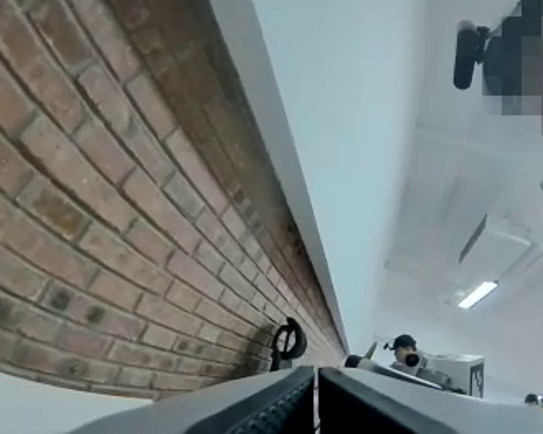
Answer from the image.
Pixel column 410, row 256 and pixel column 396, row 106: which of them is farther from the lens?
Pixel column 410, row 256

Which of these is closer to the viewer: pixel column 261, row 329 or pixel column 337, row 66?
Pixel column 337, row 66

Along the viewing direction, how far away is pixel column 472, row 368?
171 mm

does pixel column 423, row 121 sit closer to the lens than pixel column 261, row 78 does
No

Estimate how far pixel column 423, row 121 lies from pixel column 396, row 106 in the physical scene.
1009 mm

